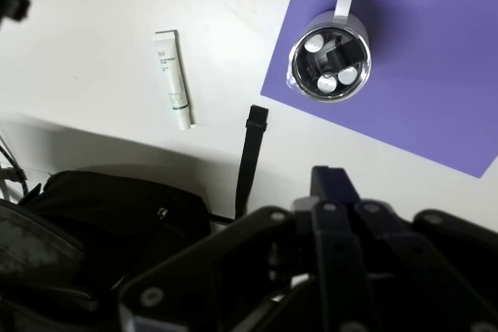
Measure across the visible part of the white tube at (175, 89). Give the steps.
Physical size ~ 14.4 cm
Edges: (165, 31), (183, 129)
Size in pixels = sqrt((183 - 165)**2 + (129 - 31)**2) = 100 px
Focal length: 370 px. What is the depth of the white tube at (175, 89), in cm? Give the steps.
Depth = focal length * physical size / size in pixels = 370 * 14.4 / 100 = 53.3 cm
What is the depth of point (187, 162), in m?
0.620
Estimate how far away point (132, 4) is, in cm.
51.4
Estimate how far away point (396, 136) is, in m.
0.519
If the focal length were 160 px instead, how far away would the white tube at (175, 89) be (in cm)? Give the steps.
Depth = focal length * physical size / size in pixels = 160 * 14.4 / 100 = 23.0 cm
